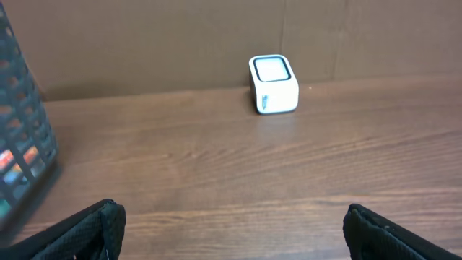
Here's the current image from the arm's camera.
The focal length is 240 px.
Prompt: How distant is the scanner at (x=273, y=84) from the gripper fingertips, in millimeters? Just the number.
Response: 418

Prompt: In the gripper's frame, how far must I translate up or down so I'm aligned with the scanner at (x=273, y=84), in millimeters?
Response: down: 55

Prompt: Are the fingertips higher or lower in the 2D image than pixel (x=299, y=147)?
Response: lower

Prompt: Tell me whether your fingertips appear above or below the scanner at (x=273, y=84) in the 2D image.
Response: below

